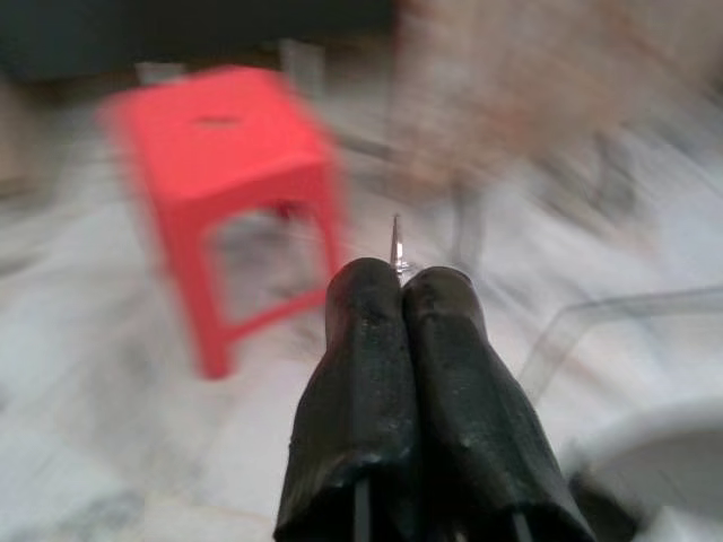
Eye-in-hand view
Prompt: Give the depth of the spot at pixel x=588, y=18 relative to the camera. In mm, please. Roughly is fine.
Response: Roughly 805 millimetres.

Prompt: What's the range from the camera to the spot at pixel x=71, y=37? In mm, please. Roughly is fine.
Response: About 970 millimetres.

Prompt: Find the difference in distance from the camera, the spot at pixel x=658, y=334 versus the spot at pixel x=177, y=89. In mm, please. Roughly is fine.
Response: 189 millimetres more distance.

Prompt: From the spot at pixel x=129, y=107, how far is the spot at pixel x=506, y=52? In mm, please. Roughly is fine.
Response: Around 650 millimetres, point to point.

